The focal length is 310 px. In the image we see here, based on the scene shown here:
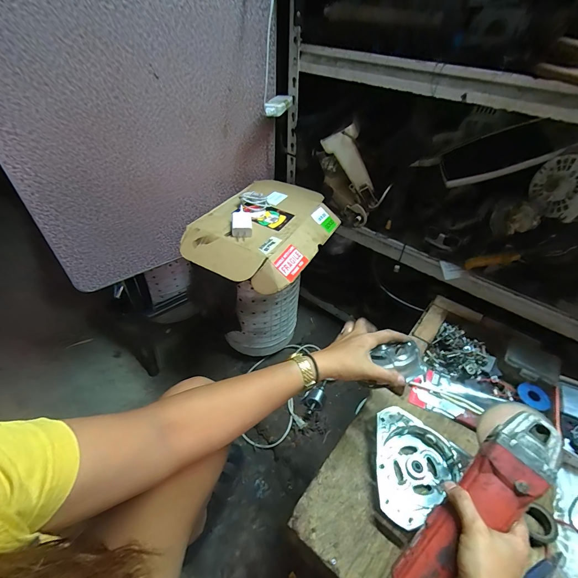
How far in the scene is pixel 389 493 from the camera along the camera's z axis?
18.22 inches

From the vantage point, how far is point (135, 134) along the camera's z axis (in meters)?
0.614

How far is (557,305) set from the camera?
2.161 ft

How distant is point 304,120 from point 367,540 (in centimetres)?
87.1

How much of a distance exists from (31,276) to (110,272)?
38.10 inches

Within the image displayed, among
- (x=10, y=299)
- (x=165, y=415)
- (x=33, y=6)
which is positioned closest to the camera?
(x=165, y=415)

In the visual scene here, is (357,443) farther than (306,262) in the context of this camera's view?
No

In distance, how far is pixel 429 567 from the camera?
340 mm

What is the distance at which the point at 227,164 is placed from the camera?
0.799 metres

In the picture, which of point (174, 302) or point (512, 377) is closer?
point (512, 377)

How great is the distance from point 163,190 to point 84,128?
19.4cm

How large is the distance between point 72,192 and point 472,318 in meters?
0.895

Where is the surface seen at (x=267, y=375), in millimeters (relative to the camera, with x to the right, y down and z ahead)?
(-29, 117, 423)

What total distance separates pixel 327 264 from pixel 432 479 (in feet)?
2.191

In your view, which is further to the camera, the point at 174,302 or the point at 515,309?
the point at 174,302

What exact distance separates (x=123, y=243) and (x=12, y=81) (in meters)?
0.344

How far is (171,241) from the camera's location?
81.9 centimetres

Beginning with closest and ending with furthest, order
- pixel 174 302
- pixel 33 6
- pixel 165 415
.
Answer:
pixel 165 415 → pixel 33 6 → pixel 174 302

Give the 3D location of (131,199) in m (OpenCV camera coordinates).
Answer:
(-0.353, -0.200, 0.696)

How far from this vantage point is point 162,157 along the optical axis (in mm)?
686

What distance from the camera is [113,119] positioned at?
0.572m

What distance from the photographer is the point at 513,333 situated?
0.681 metres

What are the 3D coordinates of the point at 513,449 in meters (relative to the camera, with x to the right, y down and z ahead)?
(0.259, 0.186, 0.360)
